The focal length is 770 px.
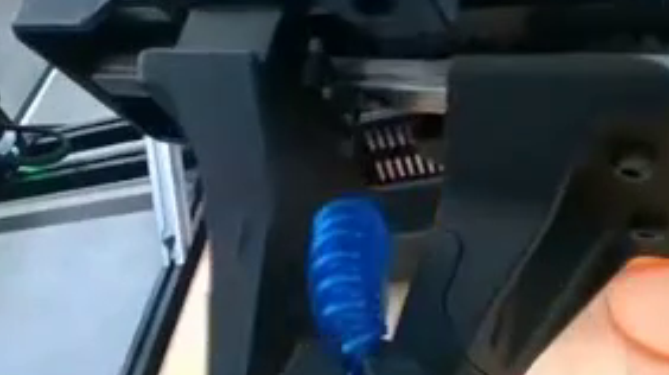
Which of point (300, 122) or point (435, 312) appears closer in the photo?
point (435, 312)

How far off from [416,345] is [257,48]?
6.2 cm

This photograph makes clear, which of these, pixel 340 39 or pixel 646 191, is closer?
pixel 646 191

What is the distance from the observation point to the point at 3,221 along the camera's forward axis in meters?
2.37

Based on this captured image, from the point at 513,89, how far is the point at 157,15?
0.08 meters

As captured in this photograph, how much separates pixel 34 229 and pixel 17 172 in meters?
1.67

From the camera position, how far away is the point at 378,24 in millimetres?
143

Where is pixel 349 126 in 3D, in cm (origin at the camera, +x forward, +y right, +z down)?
(17.2, 0.3, -1.3)

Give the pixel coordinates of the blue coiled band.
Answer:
(349, 274)

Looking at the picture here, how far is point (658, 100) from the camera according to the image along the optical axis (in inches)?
4.63

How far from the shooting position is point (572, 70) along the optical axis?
122 mm

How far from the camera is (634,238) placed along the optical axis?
0.14 meters

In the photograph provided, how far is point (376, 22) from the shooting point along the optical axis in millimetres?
143

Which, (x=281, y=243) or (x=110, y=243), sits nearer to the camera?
(x=281, y=243)

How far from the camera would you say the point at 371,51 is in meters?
0.15

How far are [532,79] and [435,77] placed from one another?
0.03m

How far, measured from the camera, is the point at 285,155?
0.15 metres

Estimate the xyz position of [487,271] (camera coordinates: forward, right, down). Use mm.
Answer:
(127, 25, 14)
